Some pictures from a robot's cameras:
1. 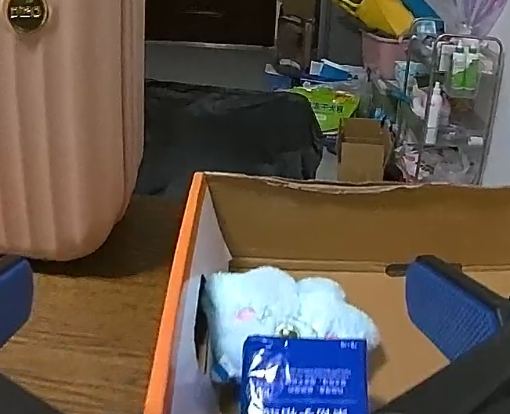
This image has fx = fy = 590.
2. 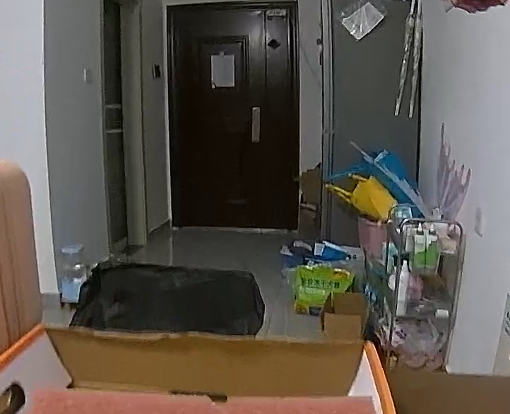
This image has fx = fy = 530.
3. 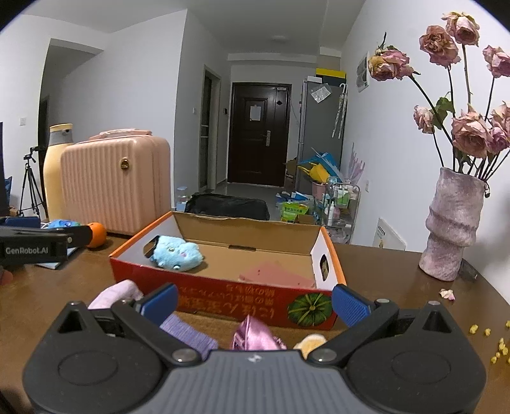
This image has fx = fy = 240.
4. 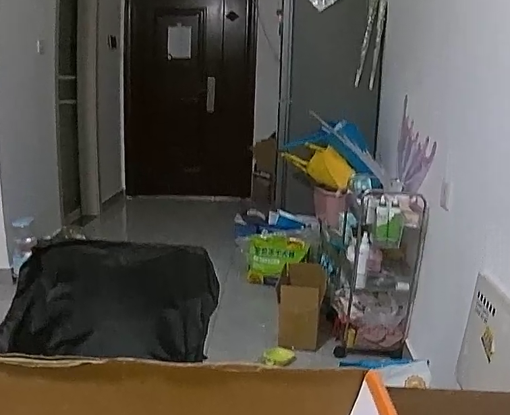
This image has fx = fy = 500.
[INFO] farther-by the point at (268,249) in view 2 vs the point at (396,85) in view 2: 1.389 meters
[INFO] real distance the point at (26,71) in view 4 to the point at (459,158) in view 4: 2.377 meters
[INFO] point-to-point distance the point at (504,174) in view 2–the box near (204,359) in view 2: 1.355 meters
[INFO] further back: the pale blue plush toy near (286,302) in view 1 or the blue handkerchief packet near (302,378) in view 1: The pale blue plush toy
